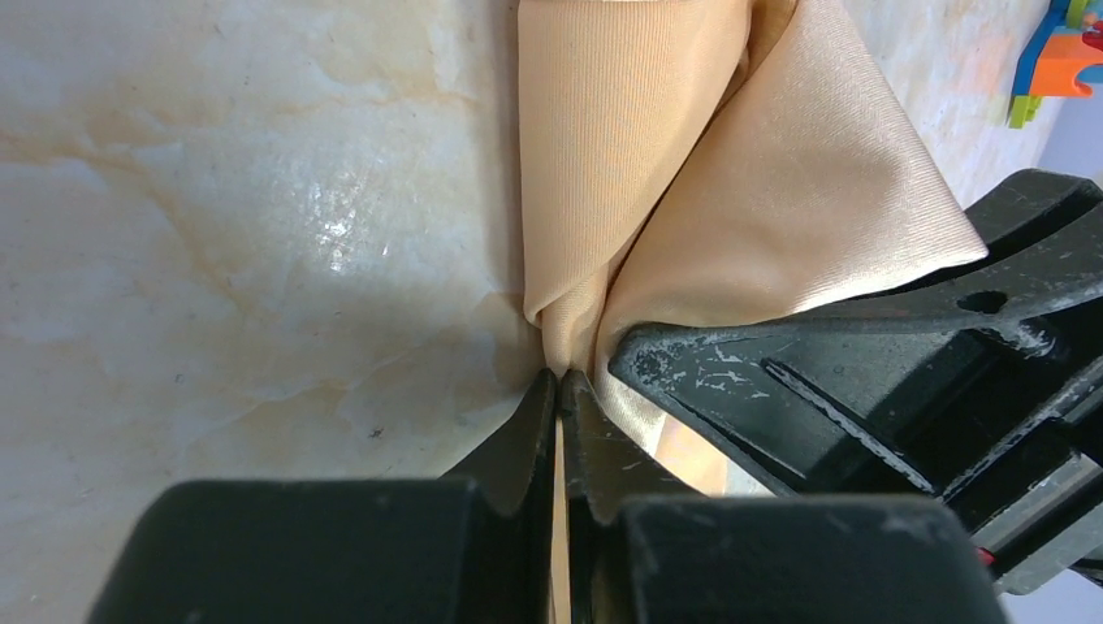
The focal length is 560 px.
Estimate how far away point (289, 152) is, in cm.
9.0
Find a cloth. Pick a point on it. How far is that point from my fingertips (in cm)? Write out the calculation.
Where the fingertips would meet: at (560, 385), depth ≈ 14.9 cm
Cloth: at (736, 200), depth ≈ 12.9 cm
Ahead = object depth − fingertip depth = 12.9 − 14.9 = -2.0 cm
Right of the fingertips ≈ 4.1 cm
Down from the fingertips ≈ -4.5 cm
Total distance = √(ahead² + right² + down²) = √((-2.0)² + 4.1² + (-4.5)²) = 6.4 cm
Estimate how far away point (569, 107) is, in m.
0.112
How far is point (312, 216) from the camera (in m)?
0.095
